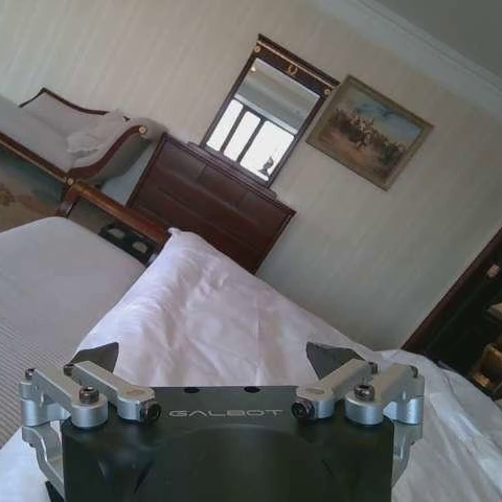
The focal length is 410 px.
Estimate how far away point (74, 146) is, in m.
3.108
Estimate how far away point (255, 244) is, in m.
3.208
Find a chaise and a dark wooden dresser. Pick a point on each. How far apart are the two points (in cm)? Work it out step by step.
Chaise: at (35, 130), depth ≈ 310.6 cm
Dark wooden dresser: at (185, 190), depth ≈ 316.6 cm
Gap in the image plane ≈ 122.6 cm
Depth gap = 316.6 - 310.6 = 6.0 cm
Total distance = sqrt(gap in the image plane^2 + depth gap^2) = sqrt(122.6^2 + 6.0^2) = 122.7 cm
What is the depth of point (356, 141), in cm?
338.7
